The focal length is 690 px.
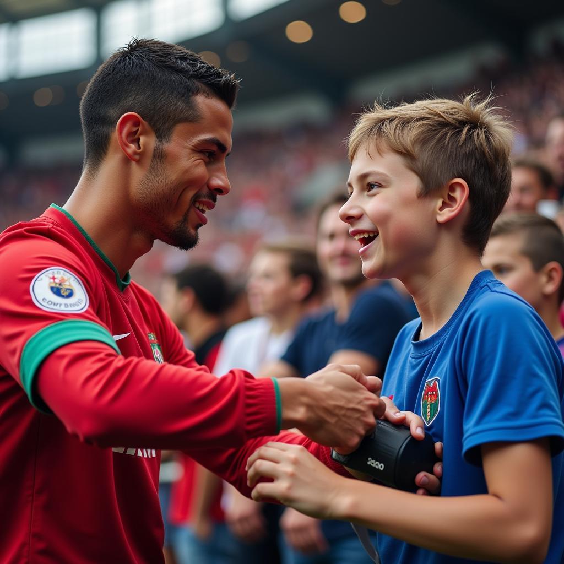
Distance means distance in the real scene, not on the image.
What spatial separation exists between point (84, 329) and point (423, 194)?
0.98 metres

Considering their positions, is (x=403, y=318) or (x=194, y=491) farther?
(x=194, y=491)

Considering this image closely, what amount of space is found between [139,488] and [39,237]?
792 millimetres

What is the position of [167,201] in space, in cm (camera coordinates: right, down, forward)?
(-36, -25, 218)

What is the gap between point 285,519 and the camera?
355 cm

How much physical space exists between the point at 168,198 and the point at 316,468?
3.18 ft

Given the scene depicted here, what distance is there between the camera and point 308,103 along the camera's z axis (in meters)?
20.3

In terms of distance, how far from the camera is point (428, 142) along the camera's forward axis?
6.46ft

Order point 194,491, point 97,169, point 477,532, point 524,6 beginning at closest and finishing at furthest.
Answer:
point 477,532 < point 97,169 < point 194,491 < point 524,6

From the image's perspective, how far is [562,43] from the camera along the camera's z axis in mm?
13320

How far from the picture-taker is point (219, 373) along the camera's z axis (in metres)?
4.66

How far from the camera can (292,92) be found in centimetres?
2044

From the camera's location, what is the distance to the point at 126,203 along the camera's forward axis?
2.19 meters

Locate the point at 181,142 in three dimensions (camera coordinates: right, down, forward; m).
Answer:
(-0.32, -0.44, 2.17)

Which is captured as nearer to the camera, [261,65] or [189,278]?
[189,278]

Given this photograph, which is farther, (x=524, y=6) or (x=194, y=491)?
(x=524, y=6)

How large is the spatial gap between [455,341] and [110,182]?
1.18 metres

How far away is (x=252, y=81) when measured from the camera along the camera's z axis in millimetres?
19828

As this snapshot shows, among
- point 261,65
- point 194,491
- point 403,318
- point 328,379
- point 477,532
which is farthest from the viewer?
point 261,65

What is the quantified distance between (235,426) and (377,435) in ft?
1.44

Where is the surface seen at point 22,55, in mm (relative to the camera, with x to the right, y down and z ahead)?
(-8550, -7460, 22641)

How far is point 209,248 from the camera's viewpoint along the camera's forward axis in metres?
20.2

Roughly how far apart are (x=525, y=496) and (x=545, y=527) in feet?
0.30
